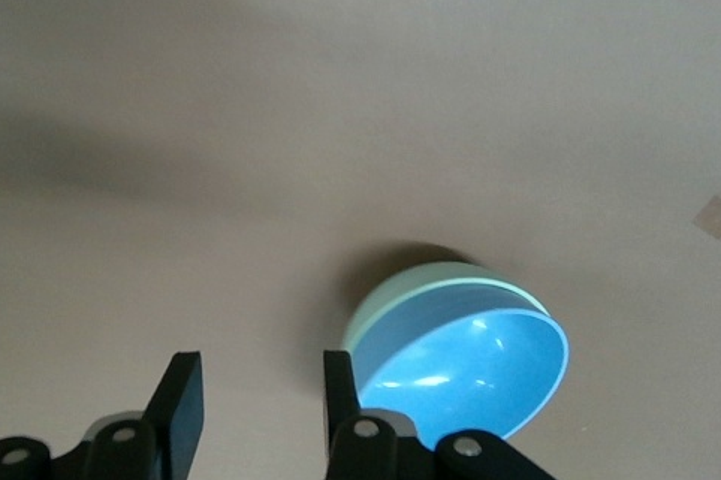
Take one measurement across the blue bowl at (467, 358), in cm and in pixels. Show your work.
Physical size ≈ 12.4 cm
Edges: (364, 301), (543, 408)
Apparent size = √((543 − 364)² + (408 − 301)²) = 209 px
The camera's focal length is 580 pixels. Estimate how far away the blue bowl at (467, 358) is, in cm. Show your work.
Depth = focal length × physical size ÷ apparent size = 580 × 12.4 ÷ 209 = 34.4 cm
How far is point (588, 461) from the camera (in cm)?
46.2
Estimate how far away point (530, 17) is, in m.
0.325
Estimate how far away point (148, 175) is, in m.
0.335
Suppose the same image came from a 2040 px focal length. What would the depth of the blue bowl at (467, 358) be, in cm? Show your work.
Depth = focal length × physical size ÷ apparent size = 2040 × 12.4 ÷ 209 = 121.0 cm
